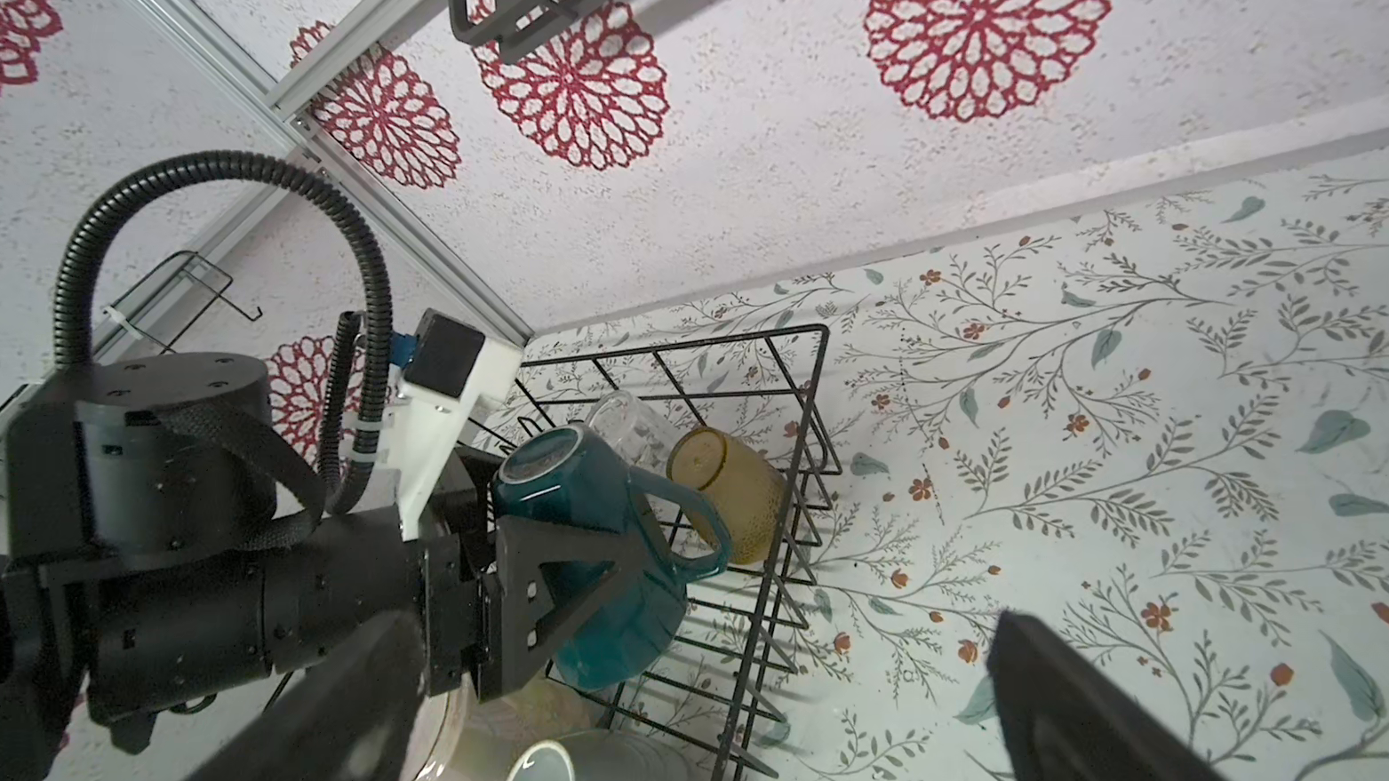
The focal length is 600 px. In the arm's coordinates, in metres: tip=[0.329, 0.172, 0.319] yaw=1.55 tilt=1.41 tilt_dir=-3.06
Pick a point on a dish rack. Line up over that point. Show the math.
Dish rack: at (723, 614)
Spot straight below the gripper: below the picture
Error right in the picture: about -0.177 m
Error up in the picture: about 0.177 m
Picture right, in the arm's axes = (cos(yaw), sin(yaw)) = (cos(1.55), sin(1.55)) = (0.021, 1.000)
Picture up, in the arm's axes = (-sin(yaw), cos(yaw)) = (-1.000, 0.021)
Move = error right * picture right + error up * picture up = -0.177 * (0.021, 1.000) + 0.177 * (-1.000, 0.021) = (-0.181, -0.173) m
Target = tip + move = (0.329, 0.172) + (-0.181, -0.173) = (0.148, -0.001) m
Distance to move = sqrt((-0.181)^2 + (-0.173)^2) = 0.250 m
Lined up already (within 0.02 m)? 0.250 >= 0.02, so no
